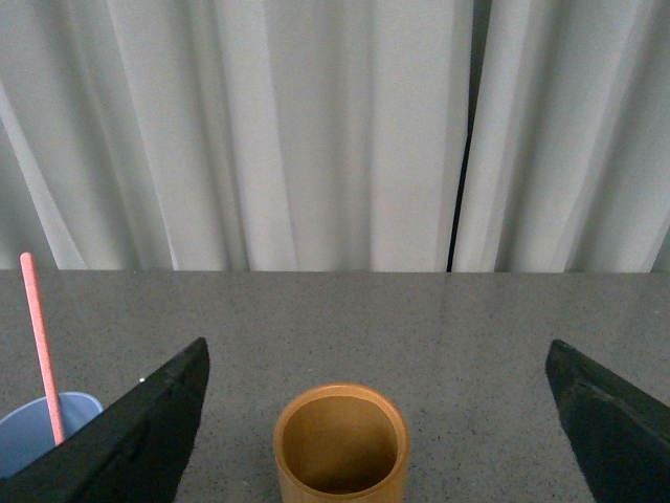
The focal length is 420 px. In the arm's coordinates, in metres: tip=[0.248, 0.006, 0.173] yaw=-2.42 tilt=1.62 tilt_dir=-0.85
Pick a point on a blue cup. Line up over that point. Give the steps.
Blue cup: at (42, 428)
Where the gripper would land: below the image
Error right in the image: about -0.232 m
Error up in the image: about 0.136 m
Image right, in the arm's axes = (cos(yaw), sin(yaw)) = (cos(-2.42), sin(-2.42)) = (-0.751, -0.661)
Image up, in the arm's axes = (-sin(yaw), cos(yaw)) = (0.661, -0.751)
Move = error right * image right + error up * image up = -0.232 * (-0.751, -0.661) + 0.136 * (0.661, -0.751) = (0.264, 0.051) m
Goal = tip + move = (0.248, 0.006) + (0.264, 0.051) = (0.512, 0.057) m
Distance to move = sqrt(0.264^2 + 0.051^2) = 0.269 m
Lined up before the move (within 0.02 m)? 0.269 >= 0.02, so no
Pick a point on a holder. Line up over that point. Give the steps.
Holder: at (342, 445)
Where the gripper would land: below the image
Error right in the image: about -0.008 m
Error up in the image: about 0.131 m
Image right, in the arm's axes = (cos(yaw), sin(yaw)) = (cos(-2.42), sin(-2.42)) = (-0.751, -0.661)
Image up, in the arm's axes = (-sin(yaw), cos(yaw)) = (0.661, -0.751)
Move = error right * image right + error up * image up = -0.008 * (-0.751, -0.661) + 0.131 * (0.661, -0.751) = (0.093, -0.093) m
Goal = tip + move = (0.248, 0.006) + (0.093, -0.093) = (0.341, -0.087) m
Distance to move = sqrt(0.093^2 + (-0.093)^2) = 0.132 m
Lined up before the move (within 0.02 m)? 0.132 >= 0.02, so no
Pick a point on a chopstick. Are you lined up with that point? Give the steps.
Chopstick: at (41, 340)
Where the gripper would land: below the image
Error right in the image: about -0.223 m
Error up in the image: about 0.158 m
Image right, in the arm's axes = (cos(yaw), sin(yaw)) = (cos(-2.42), sin(-2.42)) = (-0.751, -0.661)
Image up, in the arm's axes = (-sin(yaw), cos(yaw)) = (0.661, -0.751)
Move = error right * image right + error up * image up = -0.223 * (-0.751, -0.661) + 0.158 * (0.661, -0.751) = (0.272, 0.029) m
Goal = tip + move = (0.248, 0.006) + (0.272, 0.029) = (0.520, 0.035) m
Distance to move = sqrt(0.272^2 + 0.029^2) = 0.274 m
Lined up (within 0.02 m)? 0.274 >= 0.02, so no
